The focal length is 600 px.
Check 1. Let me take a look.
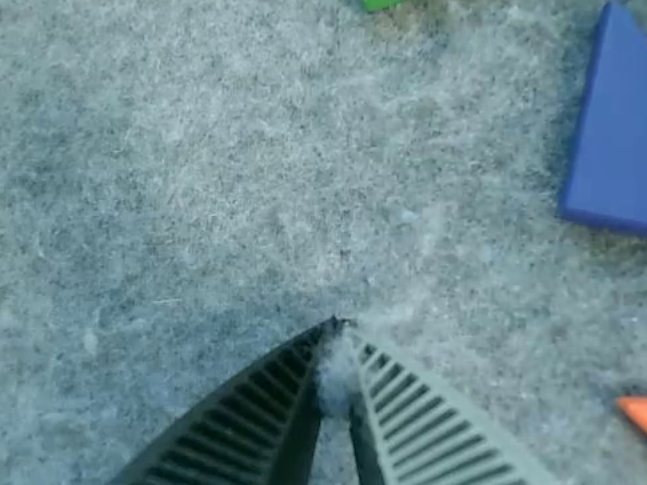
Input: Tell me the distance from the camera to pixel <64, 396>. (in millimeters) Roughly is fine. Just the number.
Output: 148
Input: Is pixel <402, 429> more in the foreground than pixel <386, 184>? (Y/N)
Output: Y
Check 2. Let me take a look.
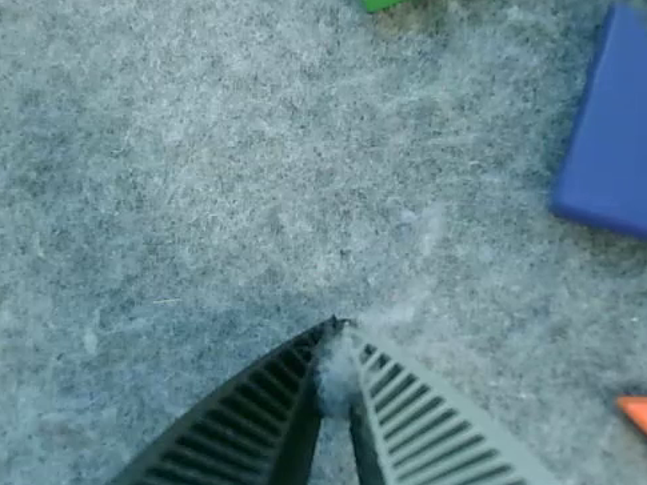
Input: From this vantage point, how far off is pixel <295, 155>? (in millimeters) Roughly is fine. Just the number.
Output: 141
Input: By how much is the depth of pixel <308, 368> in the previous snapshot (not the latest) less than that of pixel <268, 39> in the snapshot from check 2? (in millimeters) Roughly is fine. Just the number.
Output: 32
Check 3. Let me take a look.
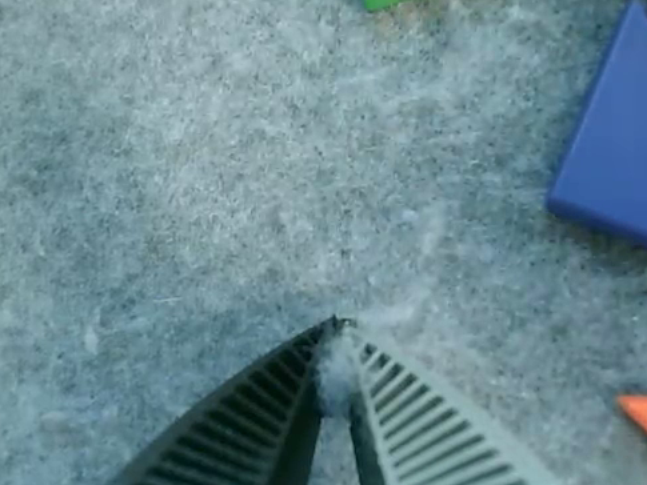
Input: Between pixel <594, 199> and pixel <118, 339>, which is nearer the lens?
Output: pixel <594, 199>
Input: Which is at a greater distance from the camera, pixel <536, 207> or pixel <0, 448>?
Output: pixel <0, 448>
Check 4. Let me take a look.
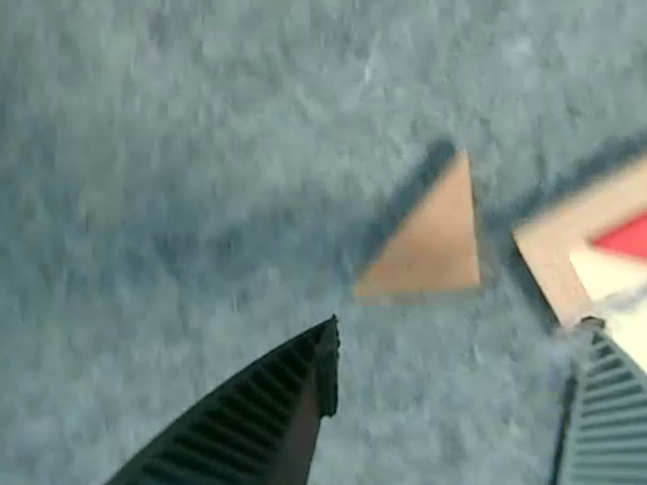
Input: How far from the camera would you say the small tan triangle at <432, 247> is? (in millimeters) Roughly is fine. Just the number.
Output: 151
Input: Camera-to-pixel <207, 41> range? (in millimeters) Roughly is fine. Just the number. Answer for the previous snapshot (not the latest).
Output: 150
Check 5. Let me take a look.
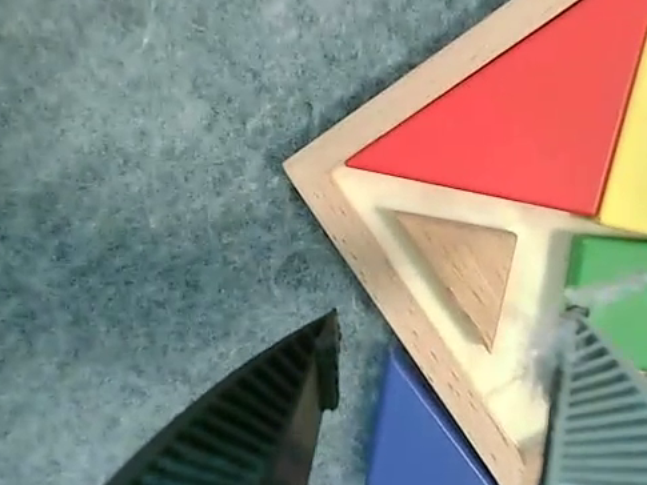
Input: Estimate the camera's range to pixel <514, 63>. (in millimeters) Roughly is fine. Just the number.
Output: 153
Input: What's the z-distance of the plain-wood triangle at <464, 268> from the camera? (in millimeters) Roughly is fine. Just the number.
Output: 169
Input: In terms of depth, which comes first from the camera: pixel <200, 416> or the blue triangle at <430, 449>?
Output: pixel <200, 416>
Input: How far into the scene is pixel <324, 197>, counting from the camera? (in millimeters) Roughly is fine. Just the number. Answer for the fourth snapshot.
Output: 162
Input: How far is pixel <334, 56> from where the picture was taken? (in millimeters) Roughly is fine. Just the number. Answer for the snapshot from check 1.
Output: 142
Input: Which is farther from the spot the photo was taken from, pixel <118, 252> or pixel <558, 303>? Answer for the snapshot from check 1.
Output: pixel <118, 252>
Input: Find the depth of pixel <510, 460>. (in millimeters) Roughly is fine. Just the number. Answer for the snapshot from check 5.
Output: 171
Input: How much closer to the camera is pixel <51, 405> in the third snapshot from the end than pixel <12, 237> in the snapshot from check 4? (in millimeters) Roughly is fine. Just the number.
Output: 31
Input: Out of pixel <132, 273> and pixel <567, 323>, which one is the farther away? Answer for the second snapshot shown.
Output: pixel <132, 273>
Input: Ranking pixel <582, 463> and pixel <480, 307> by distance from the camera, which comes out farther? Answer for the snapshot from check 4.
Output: pixel <480, 307>
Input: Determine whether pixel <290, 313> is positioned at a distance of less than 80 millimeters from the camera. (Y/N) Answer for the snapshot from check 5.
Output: N
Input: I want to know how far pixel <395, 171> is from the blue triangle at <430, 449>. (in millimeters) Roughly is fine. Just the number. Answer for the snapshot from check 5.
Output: 81
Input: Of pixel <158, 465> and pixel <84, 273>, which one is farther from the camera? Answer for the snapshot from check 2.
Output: pixel <84, 273>
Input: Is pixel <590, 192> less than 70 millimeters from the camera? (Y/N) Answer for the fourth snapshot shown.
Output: N
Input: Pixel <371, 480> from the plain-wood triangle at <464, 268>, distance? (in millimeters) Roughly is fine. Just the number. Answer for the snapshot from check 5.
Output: 68
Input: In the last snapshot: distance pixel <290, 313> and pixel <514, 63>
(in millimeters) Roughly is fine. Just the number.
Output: 95
